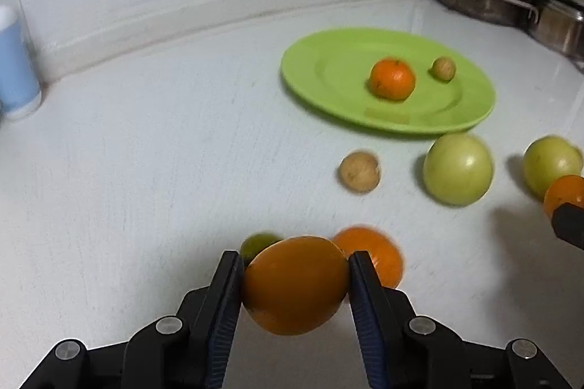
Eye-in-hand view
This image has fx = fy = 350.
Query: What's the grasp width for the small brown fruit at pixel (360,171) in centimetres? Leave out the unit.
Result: 2.7
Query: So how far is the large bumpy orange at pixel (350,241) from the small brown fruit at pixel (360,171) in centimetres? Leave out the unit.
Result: 6.7
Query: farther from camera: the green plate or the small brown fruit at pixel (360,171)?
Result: green plate
